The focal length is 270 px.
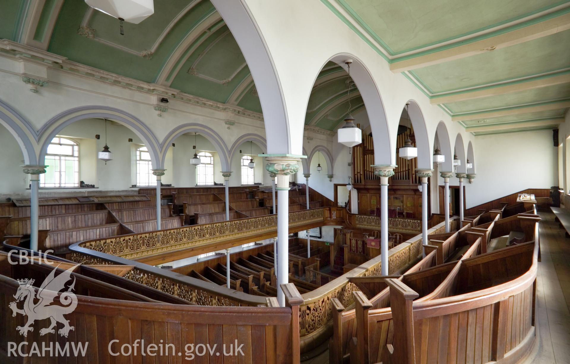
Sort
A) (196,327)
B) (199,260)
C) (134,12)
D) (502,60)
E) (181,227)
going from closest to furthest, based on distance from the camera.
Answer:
(196,327) → (134,12) → (502,60) → (181,227) → (199,260)

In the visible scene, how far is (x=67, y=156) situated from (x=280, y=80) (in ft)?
36.4

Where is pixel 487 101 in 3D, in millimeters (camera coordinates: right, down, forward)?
(6571, -2599, 8914)

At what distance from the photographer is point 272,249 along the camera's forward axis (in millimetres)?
14773

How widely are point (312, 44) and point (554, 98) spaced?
962 centimetres

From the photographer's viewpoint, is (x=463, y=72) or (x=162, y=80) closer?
(x=463, y=72)

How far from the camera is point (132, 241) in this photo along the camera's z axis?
22.4ft

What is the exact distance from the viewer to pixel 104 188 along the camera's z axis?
11.1m

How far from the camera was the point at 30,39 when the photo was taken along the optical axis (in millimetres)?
5773

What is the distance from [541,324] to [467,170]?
14.4m

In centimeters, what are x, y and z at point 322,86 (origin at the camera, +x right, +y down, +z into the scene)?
(162, -417, 1198)

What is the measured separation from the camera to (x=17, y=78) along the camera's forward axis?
592 centimetres

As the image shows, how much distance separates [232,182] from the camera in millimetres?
15492

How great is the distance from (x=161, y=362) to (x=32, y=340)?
1.00 metres

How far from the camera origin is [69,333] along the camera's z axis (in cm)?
170

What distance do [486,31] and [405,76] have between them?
1894 millimetres

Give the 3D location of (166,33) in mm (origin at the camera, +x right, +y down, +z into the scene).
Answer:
(-3044, -3821, 7090)

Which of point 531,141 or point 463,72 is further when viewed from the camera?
point 531,141

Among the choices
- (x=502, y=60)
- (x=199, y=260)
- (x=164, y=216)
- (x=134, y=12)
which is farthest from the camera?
(x=199, y=260)

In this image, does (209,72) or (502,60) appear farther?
(209,72)

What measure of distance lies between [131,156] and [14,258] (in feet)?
33.2

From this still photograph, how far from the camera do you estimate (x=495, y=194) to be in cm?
1455

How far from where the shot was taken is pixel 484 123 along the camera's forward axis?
12.1m
